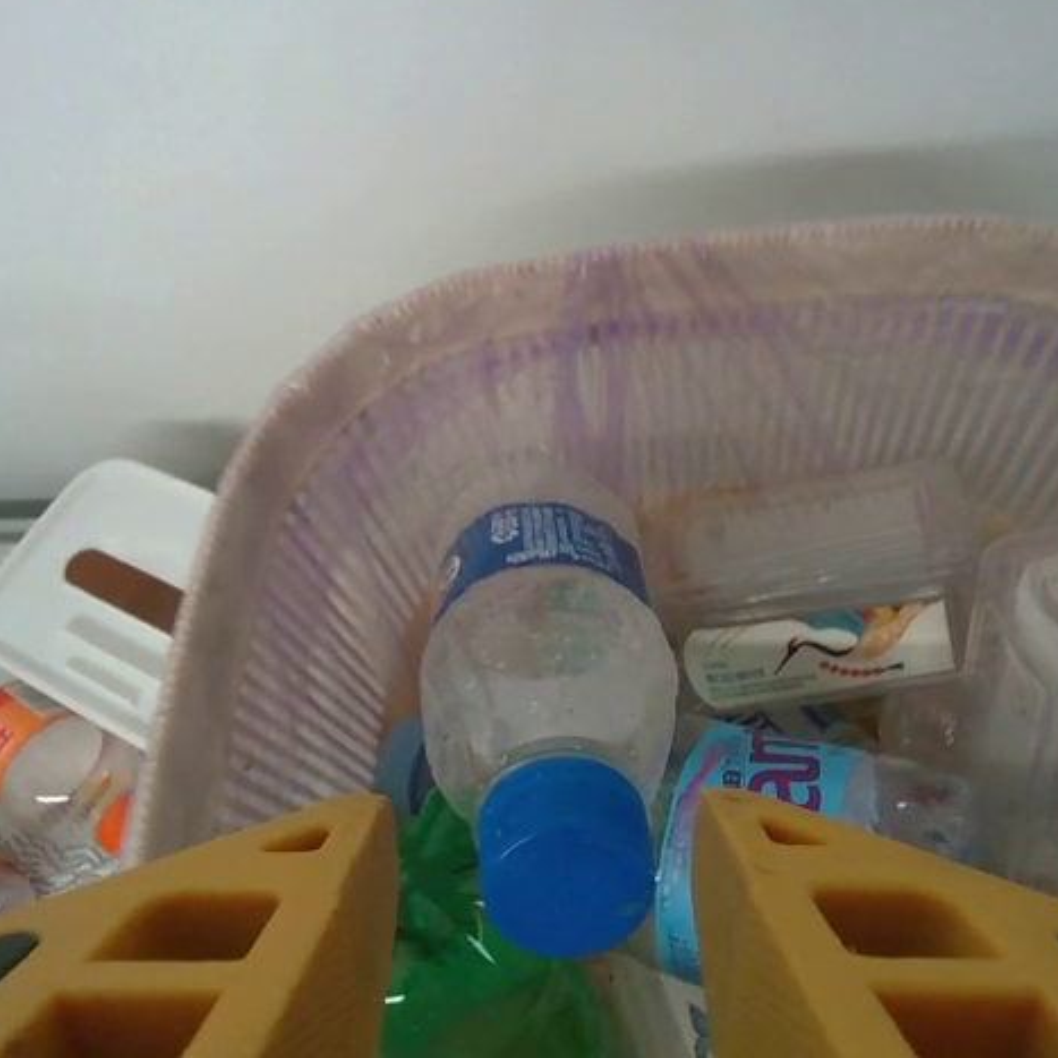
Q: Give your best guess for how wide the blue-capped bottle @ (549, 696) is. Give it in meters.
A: about 0.054m
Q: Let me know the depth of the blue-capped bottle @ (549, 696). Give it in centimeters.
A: about 17.7cm
